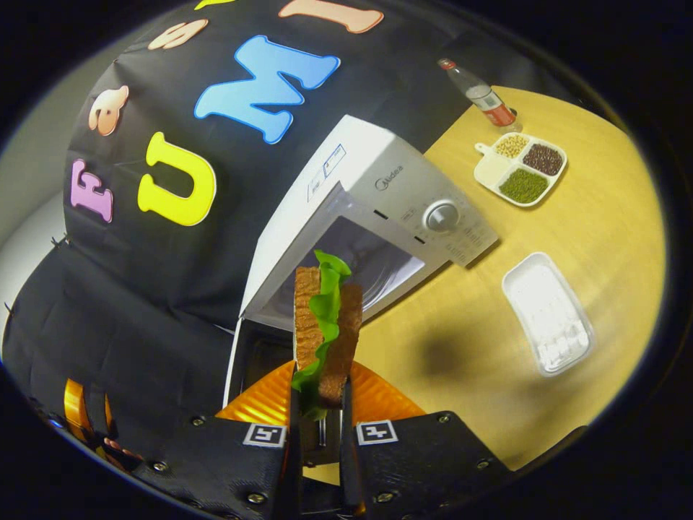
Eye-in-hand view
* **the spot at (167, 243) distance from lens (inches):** 24
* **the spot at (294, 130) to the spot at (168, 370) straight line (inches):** 42
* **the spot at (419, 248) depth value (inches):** 13
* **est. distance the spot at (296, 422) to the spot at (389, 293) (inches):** 14
